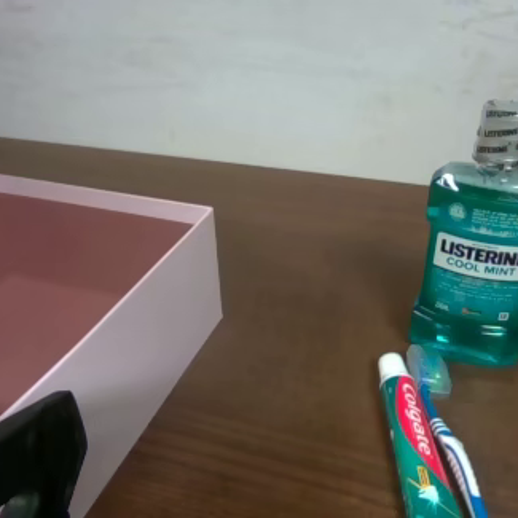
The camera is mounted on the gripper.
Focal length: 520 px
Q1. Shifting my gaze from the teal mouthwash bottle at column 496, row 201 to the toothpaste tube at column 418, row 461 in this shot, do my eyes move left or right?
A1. Left.

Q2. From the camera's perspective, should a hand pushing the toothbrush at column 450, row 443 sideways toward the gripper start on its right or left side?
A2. Right.

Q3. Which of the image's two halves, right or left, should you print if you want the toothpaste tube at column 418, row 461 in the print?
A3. Right.

